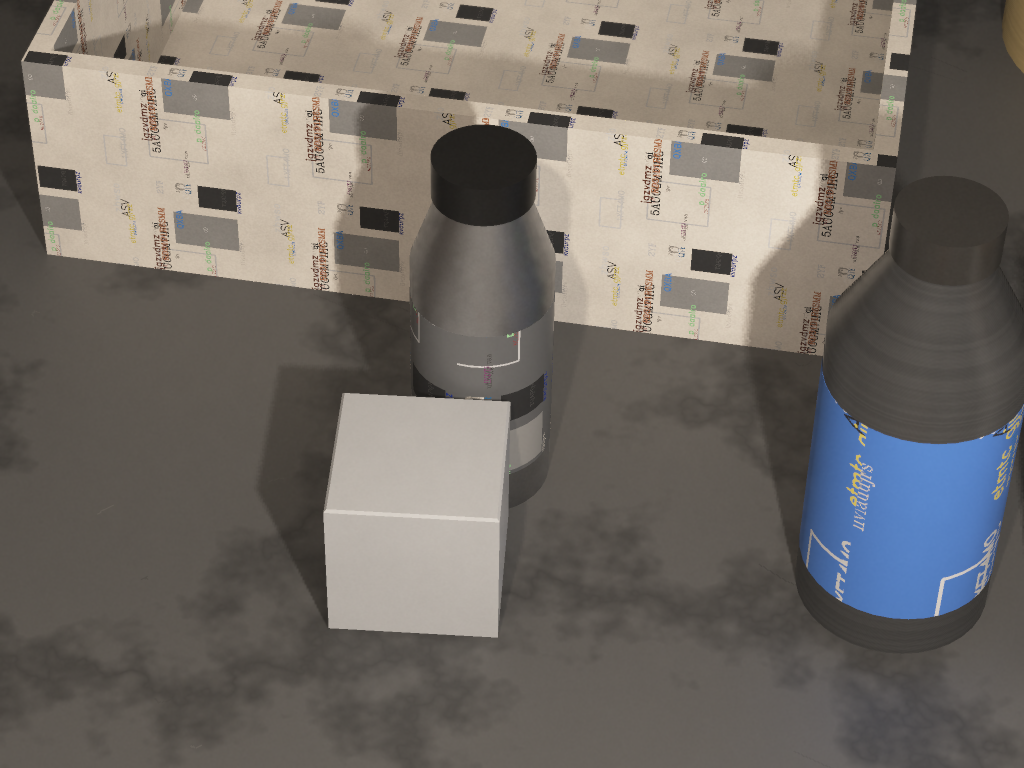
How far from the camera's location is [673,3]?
1008 millimetres

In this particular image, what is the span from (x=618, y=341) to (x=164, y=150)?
0.160 m

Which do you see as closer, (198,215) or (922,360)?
(922,360)

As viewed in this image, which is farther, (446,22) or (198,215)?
(446,22)

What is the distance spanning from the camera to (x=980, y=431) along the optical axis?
0.715 meters

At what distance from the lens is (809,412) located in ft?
2.778

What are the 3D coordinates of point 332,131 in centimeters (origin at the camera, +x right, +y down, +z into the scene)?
(-5.7, -8.0, 84.1)

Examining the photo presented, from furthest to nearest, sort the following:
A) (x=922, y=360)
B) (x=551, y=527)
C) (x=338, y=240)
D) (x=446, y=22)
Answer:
(x=446, y=22)
(x=338, y=240)
(x=551, y=527)
(x=922, y=360)

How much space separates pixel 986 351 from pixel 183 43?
1.287 ft

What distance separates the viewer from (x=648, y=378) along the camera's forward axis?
857 mm

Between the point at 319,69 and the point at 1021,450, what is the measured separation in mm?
302

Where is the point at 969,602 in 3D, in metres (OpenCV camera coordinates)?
(0.132, 0.063, 0.768)

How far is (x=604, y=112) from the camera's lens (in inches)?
37.68

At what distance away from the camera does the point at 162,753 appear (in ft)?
2.429

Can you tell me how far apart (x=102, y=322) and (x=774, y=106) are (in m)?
0.259

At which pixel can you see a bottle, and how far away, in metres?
(915, 428), 0.712 metres

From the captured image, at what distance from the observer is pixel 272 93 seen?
83.5 centimetres

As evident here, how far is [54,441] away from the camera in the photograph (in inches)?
32.75
